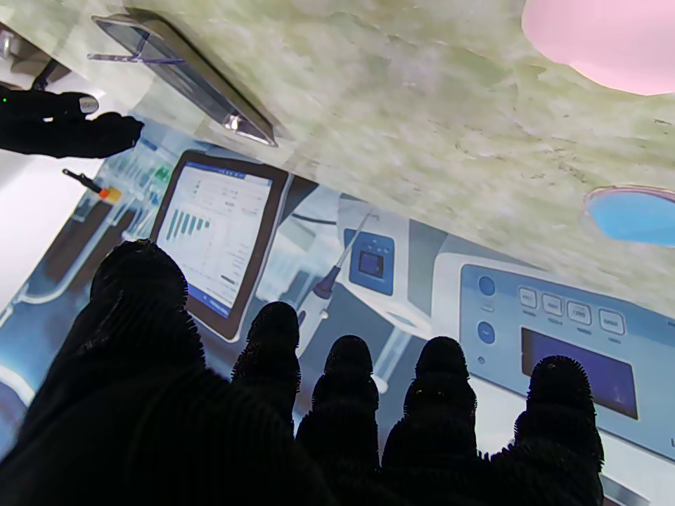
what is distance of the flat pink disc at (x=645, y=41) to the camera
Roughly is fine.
approx. 14 centimeters

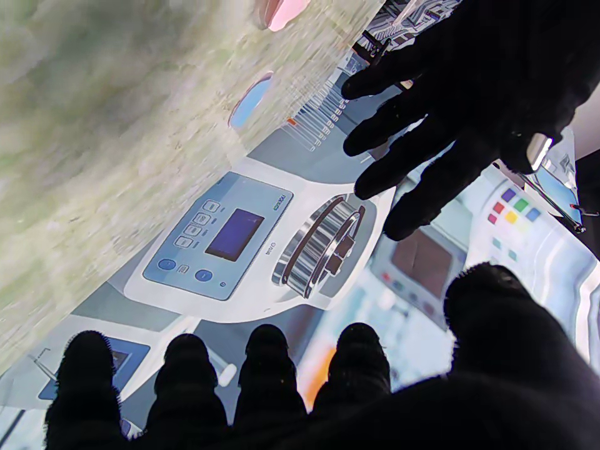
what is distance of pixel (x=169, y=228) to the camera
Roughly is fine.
approx. 64 centimeters

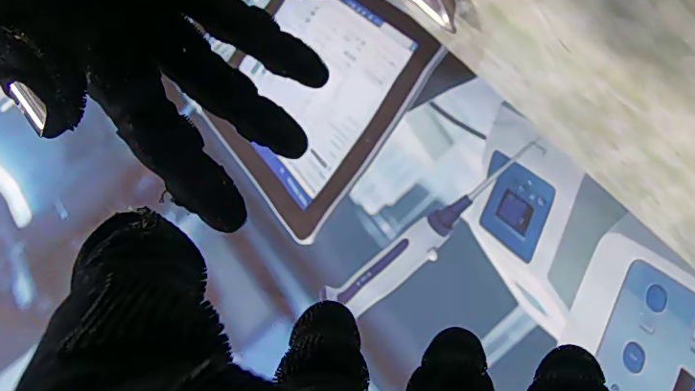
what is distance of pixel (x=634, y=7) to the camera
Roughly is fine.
approx. 21 centimeters

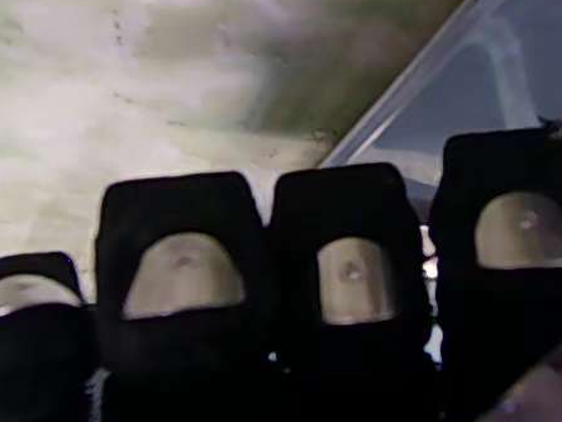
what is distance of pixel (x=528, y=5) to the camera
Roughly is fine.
approx. 14 centimeters

